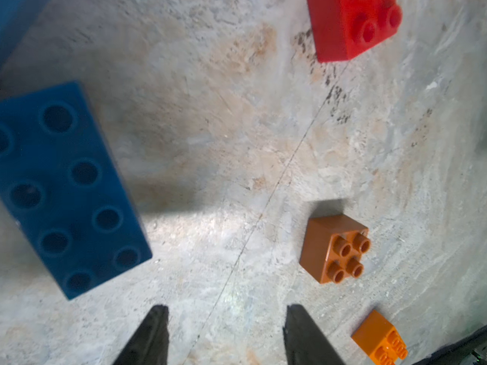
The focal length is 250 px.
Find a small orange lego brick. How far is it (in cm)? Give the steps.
Position in the image: (377, 338)
Endpoints: (368, 356), (395, 329)
Size in pixels = √((395 − 368)² + (356 − 329)²) = 38 px
Real size ≈ 3.1 cm
Depth = focal length × real size ÷ size in pixels = 250 × 3.1 ÷ 38 = 20.4 cm
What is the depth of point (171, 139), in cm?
10.7
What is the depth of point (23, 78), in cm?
8.2
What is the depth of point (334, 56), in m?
0.117
